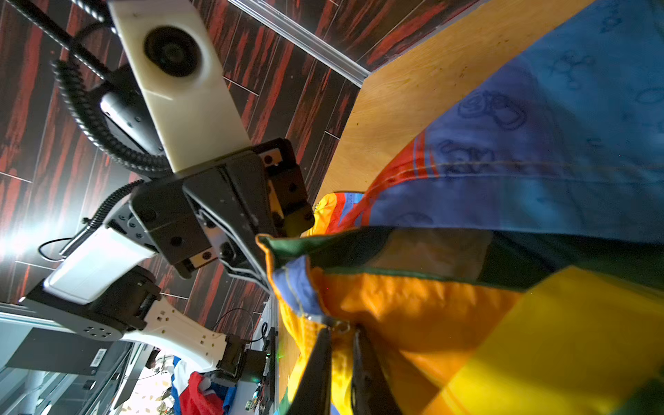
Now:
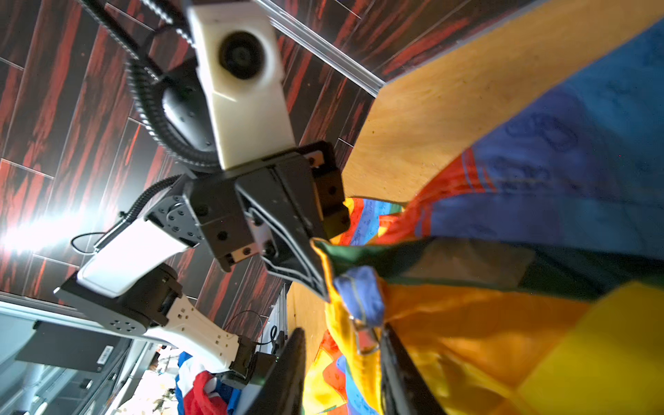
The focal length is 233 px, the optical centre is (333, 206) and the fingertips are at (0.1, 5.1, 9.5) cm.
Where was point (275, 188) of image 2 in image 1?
[224, 188]
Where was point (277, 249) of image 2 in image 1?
[234, 251]
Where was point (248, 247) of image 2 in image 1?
[208, 251]
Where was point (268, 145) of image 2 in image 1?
[220, 144]
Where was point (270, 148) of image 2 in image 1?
[224, 148]
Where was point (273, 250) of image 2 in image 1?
[230, 252]
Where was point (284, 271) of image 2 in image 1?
[242, 272]
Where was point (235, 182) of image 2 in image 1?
[182, 184]
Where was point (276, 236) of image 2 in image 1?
[228, 237]
